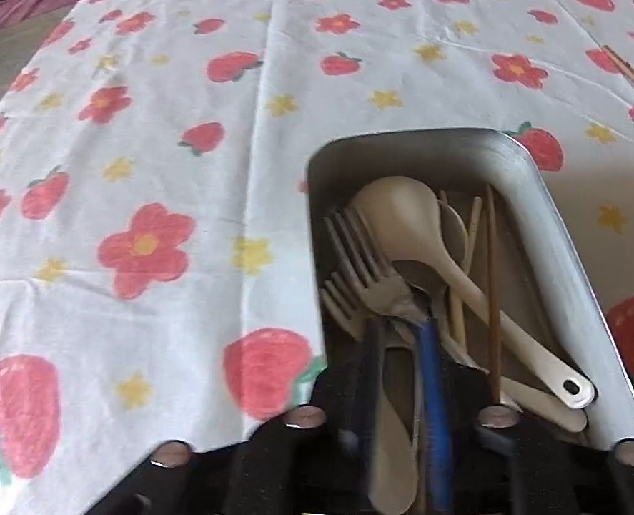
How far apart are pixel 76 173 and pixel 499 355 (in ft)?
1.077

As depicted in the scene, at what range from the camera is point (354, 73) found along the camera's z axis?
351 mm

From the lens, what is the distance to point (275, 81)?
0.351 m

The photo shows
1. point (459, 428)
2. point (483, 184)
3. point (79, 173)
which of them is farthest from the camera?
point (79, 173)

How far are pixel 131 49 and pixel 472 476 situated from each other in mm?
495

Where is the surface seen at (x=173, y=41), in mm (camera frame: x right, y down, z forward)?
(-163, -222, 412)

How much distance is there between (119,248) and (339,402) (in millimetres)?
229

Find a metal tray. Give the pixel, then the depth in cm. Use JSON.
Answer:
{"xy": [574, 265], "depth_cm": 17.9}

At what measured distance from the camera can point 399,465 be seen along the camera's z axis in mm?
172

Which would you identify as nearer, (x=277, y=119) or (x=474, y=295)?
(x=474, y=295)

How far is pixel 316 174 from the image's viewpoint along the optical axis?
22.3cm

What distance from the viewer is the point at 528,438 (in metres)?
0.068

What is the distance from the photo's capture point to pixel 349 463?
2.95 inches

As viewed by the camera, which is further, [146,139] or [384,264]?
[146,139]

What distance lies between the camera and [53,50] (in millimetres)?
449

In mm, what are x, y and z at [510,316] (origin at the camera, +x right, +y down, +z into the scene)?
(104, 34, 222)

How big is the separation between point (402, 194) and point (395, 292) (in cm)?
5.2

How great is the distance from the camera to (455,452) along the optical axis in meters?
0.072
